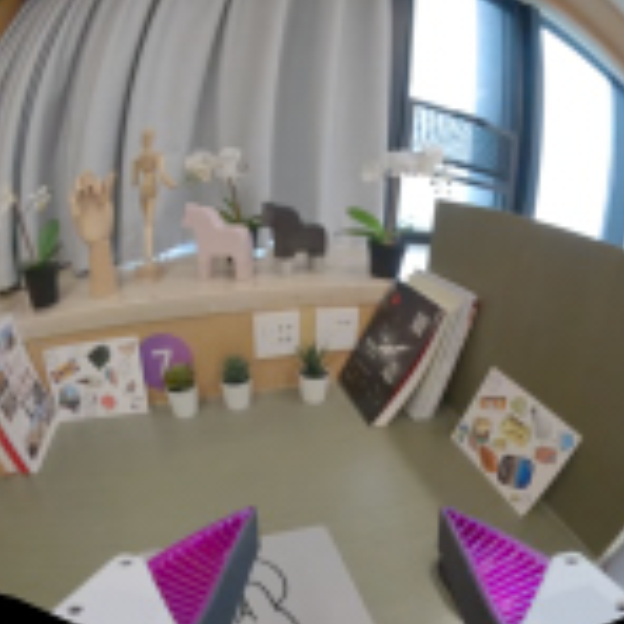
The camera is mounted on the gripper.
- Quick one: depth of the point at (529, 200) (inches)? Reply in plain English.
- The point at (529, 200) is at a depth of 54.3 inches.
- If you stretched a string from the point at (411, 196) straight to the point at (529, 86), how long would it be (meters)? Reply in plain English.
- The distance from the point at (411, 196) to the point at (529, 86) is 0.888 meters.
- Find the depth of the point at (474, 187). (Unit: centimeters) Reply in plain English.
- From where the picture was taken, the point at (474, 187) is about 137.5 centimeters away.
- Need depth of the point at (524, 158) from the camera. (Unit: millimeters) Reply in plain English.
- The camera is separated from the point at (524, 158) by 1348 millimeters.
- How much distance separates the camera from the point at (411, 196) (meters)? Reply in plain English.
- Relative to the camera, the point at (411, 196) sits at a depth of 1.272 meters.
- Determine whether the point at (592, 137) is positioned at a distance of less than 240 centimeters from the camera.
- Yes.
